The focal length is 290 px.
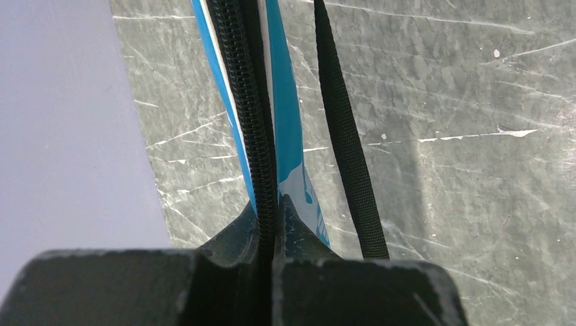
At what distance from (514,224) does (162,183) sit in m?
0.566

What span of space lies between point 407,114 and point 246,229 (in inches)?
12.38

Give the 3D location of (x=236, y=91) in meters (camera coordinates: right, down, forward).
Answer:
(-0.015, -0.021, 0.085)

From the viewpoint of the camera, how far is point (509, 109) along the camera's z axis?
0.308m

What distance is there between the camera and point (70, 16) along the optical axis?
470 millimetres

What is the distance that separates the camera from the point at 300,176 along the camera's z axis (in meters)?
0.158

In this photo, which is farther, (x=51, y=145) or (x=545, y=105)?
(x=51, y=145)

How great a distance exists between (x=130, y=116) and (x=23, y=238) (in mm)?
255

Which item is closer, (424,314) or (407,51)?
(424,314)

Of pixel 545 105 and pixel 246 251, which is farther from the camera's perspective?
pixel 545 105

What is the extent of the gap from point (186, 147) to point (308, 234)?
47.5 cm

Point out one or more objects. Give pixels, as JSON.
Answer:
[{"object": "strap", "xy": [343, 136]}]

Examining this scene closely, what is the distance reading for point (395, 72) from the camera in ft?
1.141

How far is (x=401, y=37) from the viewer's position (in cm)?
33.6

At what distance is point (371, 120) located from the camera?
374 mm

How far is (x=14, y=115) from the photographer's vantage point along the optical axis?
404 mm

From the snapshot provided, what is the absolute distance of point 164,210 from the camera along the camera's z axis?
598mm

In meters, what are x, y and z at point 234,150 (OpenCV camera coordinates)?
(-0.087, -0.024, 0.481)
